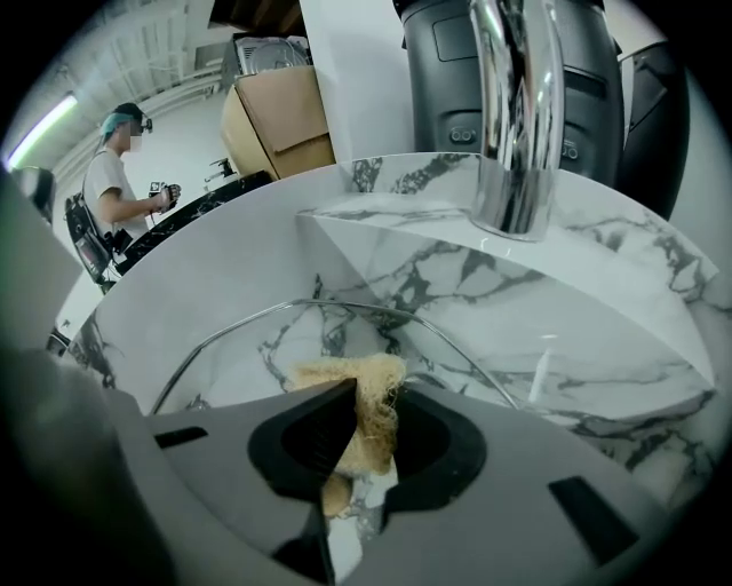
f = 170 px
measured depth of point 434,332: 13.2 centimetres
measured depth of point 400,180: 15.4 centimetres
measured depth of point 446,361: 14.5 centimetres
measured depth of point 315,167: 48.7 centimetres
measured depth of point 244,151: 44.3 centimetres
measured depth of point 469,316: 9.8 centimetres
